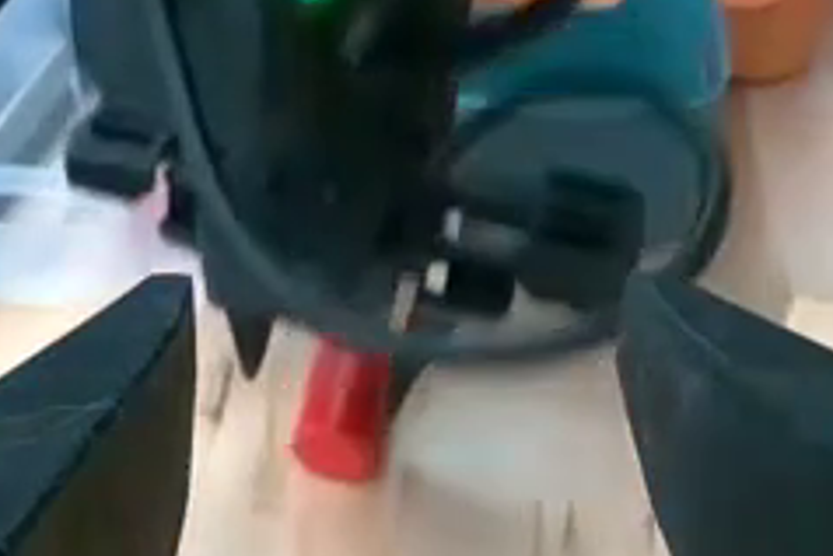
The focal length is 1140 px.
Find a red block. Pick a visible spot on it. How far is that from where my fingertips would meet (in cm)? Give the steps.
Where the fingertips would meet: pixel (407, 332), depth ≈ 11.0 cm
Red block: pixel (344, 410), depth ≈ 40.2 cm
Forward = object depth - fingertip depth = 40.2 - 11.0 = 29.2 cm
Right of the fingertips ≈ 0.5 cm
Down from the fingertips ≈ 7.9 cm
Distance = √(forward² + right² + down²) = √(29.2² + 0.5² + 7.9²) = 30.3 cm
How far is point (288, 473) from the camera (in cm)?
41.4
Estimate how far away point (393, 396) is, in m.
0.426
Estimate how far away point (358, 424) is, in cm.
39.9
